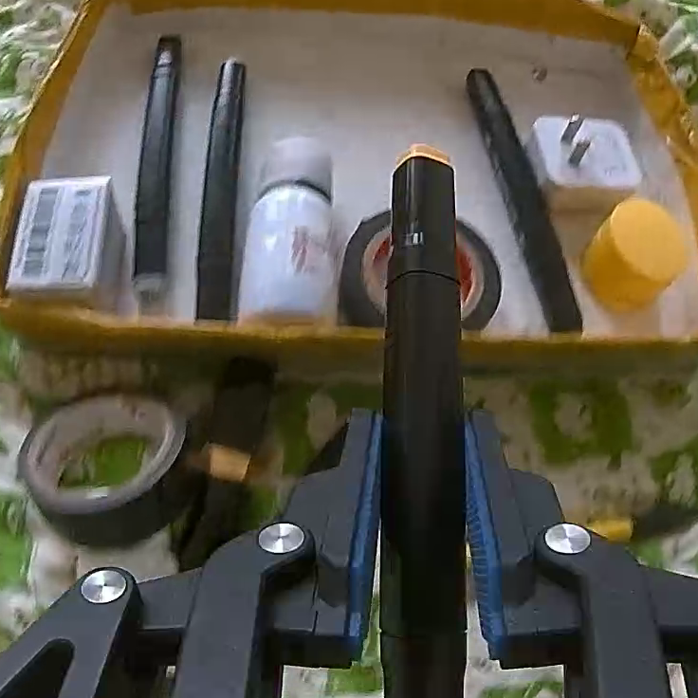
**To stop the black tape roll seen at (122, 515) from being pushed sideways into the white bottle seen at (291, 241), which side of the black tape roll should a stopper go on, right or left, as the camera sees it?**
Right

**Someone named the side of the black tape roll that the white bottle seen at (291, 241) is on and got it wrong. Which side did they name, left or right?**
Left

